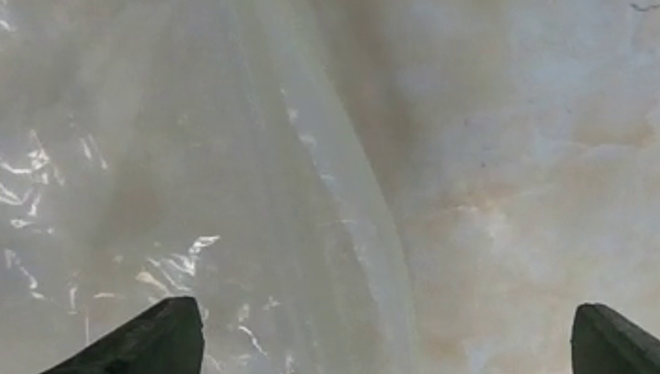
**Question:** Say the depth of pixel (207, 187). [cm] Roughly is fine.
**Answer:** 21

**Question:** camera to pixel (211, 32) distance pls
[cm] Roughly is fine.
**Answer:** 20

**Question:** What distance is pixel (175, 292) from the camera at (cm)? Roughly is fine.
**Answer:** 22

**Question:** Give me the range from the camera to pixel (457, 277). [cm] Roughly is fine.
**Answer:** 21

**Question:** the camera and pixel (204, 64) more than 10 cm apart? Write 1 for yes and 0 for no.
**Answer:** 1

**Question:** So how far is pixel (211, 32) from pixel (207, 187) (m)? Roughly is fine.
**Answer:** 0.04

